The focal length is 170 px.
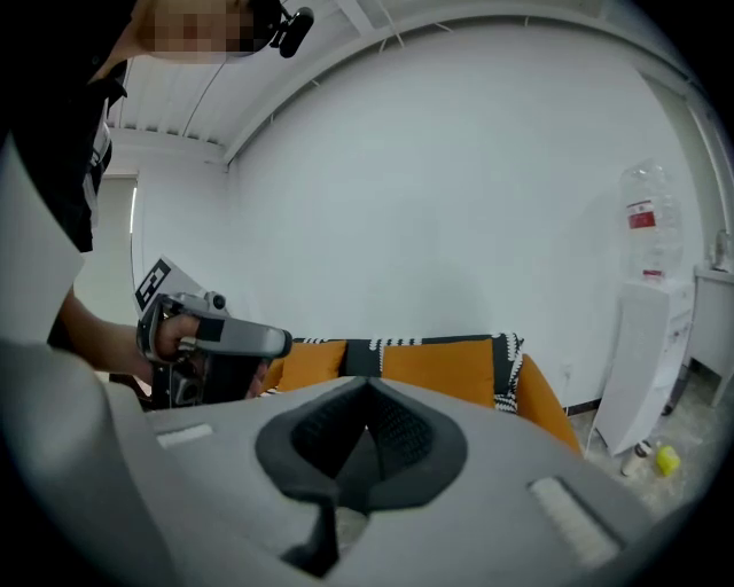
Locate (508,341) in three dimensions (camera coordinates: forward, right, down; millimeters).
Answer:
(659, 655, 228)

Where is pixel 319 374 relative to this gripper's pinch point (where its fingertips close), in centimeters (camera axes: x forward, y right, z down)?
(83.2, -27.8, 43.1)

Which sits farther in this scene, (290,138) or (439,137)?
(290,138)

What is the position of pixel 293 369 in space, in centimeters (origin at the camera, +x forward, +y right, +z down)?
(105.0, -50.3, 52.2)

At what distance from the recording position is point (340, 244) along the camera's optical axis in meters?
1.02

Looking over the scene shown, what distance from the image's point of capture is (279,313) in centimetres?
138.8

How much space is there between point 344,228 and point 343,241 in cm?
7.6

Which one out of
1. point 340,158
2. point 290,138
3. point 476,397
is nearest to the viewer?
point 476,397

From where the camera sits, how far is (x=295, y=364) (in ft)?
3.49

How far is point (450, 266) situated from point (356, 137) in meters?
0.97

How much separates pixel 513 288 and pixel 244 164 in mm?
2534

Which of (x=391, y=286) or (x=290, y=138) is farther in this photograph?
(x=290, y=138)

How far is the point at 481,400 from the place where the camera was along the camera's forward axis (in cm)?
53.1

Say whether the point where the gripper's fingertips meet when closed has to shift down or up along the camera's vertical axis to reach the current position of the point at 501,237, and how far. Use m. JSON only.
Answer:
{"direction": "up", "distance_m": 0.299}

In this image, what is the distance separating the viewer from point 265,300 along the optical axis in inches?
57.13

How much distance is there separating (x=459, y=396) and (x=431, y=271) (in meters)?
0.57

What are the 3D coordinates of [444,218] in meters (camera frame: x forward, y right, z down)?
(0.750, 0.365, -0.353)

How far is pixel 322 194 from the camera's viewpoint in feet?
3.34

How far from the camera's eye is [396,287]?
0.91 metres

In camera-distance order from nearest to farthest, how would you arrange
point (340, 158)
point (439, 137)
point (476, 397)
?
point (476, 397) → point (439, 137) → point (340, 158)

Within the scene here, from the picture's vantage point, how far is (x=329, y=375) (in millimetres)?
918

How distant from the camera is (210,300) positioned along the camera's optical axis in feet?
0.53

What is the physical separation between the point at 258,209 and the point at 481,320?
6.130ft

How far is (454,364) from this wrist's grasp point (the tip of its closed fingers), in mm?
717

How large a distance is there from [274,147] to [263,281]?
123.2 cm

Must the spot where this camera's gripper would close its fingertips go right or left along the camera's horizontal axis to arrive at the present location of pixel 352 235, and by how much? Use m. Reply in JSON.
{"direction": "left", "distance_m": 0.082}
